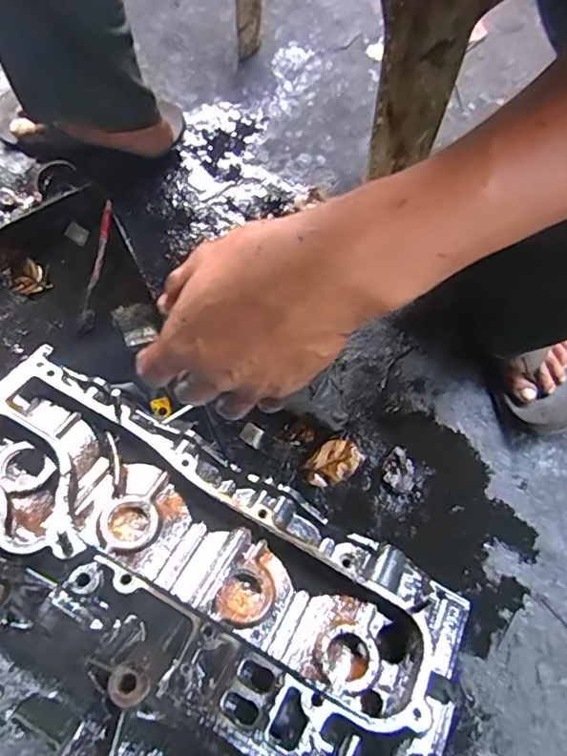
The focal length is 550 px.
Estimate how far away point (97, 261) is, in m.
0.739
